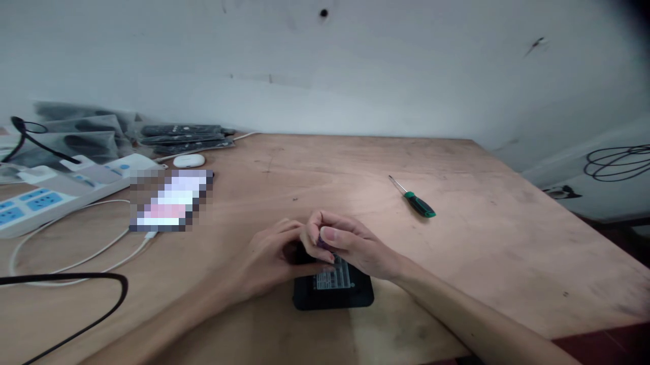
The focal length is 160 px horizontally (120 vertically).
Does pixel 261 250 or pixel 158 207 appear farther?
pixel 158 207

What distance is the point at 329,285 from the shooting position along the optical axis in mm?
225

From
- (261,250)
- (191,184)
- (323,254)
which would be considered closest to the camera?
(323,254)

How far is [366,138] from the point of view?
53.9 cm

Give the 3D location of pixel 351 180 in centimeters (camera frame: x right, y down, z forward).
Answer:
(6.6, -1.0, 39.0)

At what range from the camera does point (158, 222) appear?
0.30 metres

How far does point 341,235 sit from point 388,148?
0.46m

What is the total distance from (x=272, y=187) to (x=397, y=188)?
29.5 centimetres

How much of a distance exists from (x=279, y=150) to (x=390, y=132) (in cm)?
39.1

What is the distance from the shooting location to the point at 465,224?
341 mm

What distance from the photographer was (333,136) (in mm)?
516

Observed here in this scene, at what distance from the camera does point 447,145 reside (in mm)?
570

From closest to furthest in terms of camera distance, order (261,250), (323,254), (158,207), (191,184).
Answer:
1. (323,254)
2. (261,250)
3. (158,207)
4. (191,184)

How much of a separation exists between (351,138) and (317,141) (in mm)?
119

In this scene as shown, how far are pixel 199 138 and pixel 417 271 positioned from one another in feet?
1.82

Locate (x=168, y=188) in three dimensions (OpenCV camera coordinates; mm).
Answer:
(-305, 12, 312)

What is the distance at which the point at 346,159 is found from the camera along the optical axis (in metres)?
0.44

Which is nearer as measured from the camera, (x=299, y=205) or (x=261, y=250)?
(x=261, y=250)

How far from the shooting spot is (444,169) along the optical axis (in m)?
0.47

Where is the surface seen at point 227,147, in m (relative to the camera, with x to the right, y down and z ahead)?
(-0.250, -0.126, 0.413)

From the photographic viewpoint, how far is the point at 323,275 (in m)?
0.23

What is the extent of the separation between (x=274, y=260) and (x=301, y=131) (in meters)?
0.44

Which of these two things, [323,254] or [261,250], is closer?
[323,254]
